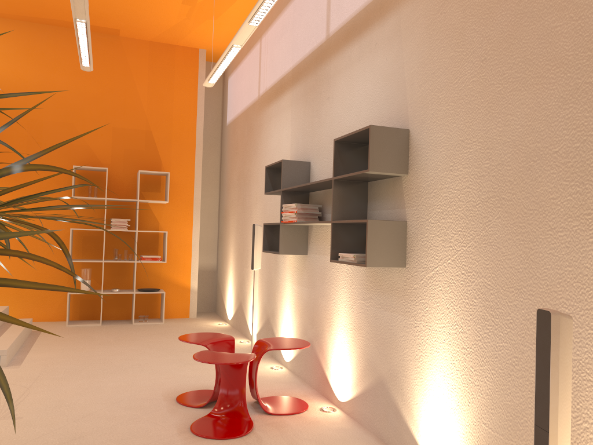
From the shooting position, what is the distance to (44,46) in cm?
667

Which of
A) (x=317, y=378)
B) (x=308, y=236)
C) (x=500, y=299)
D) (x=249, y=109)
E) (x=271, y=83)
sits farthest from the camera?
(x=249, y=109)

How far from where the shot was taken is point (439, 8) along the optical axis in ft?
8.90

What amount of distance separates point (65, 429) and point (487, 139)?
9.51 ft

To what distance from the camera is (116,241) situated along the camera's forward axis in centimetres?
694

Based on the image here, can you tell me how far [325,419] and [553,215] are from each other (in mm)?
2132

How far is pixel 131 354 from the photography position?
16.5ft

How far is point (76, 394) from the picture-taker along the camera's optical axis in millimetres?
3763

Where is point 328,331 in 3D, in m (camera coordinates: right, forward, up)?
(0.24, 3.87, -0.82)

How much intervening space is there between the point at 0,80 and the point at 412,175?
5881mm

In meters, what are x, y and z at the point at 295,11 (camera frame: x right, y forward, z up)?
(-0.01, 4.86, 2.00)

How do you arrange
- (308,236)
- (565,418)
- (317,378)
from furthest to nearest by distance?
1. (308,236)
2. (317,378)
3. (565,418)

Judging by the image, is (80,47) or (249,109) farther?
(249,109)

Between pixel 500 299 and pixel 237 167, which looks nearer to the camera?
pixel 500 299

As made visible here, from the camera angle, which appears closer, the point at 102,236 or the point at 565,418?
the point at 565,418

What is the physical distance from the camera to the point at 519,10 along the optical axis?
217 cm

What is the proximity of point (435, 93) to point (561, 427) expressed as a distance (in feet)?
5.73

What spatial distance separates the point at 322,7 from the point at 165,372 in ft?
11.0

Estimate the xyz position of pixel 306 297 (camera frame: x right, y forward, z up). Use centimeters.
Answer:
(9, 432, -63)

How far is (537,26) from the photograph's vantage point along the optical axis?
2.08 metres

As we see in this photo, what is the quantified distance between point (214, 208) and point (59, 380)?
4.13m

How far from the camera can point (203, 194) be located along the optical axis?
7.86 metres

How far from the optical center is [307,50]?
4.53 metres
